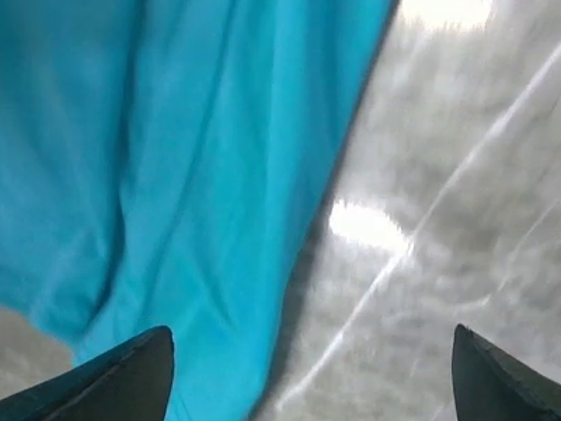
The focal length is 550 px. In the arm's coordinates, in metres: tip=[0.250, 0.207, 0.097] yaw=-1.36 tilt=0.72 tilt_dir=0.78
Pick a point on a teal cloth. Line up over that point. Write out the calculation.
Teal cloth: at (154, 105)
Where the gripper would land: (409, 263)
Offset right in the image ≈ -0.119 m
Offset up in the image ≈ 0.062 m
Image right, in the arm's axes = (cos(yaw), sin(yaw)) = (cos(-1.36), sin(-1.36)) = (0.209, -0.978)
Image up, in the arm's axes = (-sin(yaw), cos(yaw)) = (0.978, 0.209)
Move = offset right × image right + offset up × image up = -0.119 × (0.209, -0.978) + 0.062 × (0.978, 0.209) = (0.036, 0.129) m
New position = tip + move = (0.250, 0.207) + (0.036, 0.129) = (0.286, 0.336) m
Distance to move = √(0.036² + 0.129²) = 0.134 m
Lined up already (within 0.02 m)? 0.134 ≥ 0.02, so no
